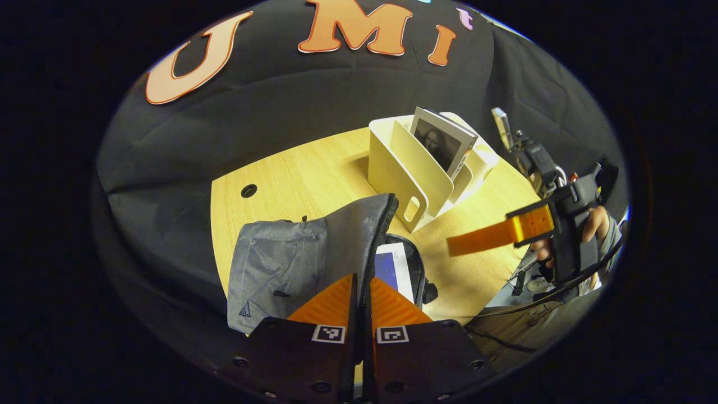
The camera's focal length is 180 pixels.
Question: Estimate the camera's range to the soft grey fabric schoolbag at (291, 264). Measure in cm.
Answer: Approx. 31.8 cm

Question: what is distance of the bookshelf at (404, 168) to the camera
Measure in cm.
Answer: Approx. 32.8 cm

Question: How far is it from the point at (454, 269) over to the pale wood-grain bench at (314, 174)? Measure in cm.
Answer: Approx. 48.1 cm

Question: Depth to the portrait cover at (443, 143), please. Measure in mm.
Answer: Approx. 355 mm

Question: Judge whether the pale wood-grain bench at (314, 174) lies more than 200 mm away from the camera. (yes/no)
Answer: Yes

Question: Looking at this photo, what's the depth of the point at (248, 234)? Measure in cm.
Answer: Approx. 33.9 cm

